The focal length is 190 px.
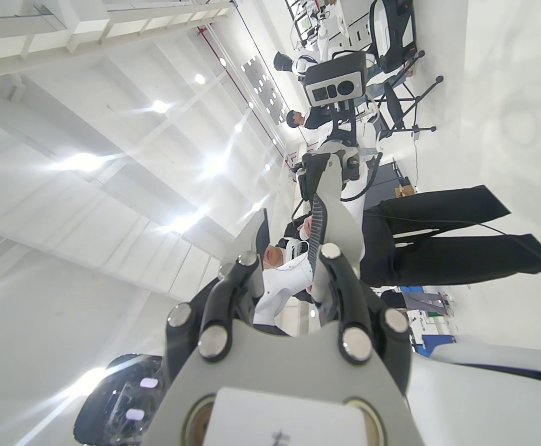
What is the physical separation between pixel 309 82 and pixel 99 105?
5689mm

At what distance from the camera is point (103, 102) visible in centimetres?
393.1

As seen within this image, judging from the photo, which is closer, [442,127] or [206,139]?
[442,127]

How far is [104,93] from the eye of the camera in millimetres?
3953

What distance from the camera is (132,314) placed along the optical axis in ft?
12.915

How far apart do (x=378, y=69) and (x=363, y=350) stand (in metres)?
3.123

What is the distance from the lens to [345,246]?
0.090m

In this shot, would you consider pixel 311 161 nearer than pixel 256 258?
No

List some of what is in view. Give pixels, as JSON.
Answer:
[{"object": "person", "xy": [274, 256]}]

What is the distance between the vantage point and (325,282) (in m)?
0.081

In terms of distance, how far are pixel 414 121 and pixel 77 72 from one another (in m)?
6.237

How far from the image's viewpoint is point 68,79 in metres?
3.569

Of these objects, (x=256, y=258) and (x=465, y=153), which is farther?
(x=465, y=153)

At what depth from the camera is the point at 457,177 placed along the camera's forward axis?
2182 mm

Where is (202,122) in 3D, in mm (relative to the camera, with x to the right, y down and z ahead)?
(-2453, -2508, 5465)

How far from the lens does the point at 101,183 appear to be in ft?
12.524

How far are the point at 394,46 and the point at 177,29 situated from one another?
6147mm

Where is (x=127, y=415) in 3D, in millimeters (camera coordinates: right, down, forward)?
(-342, 442, 398)
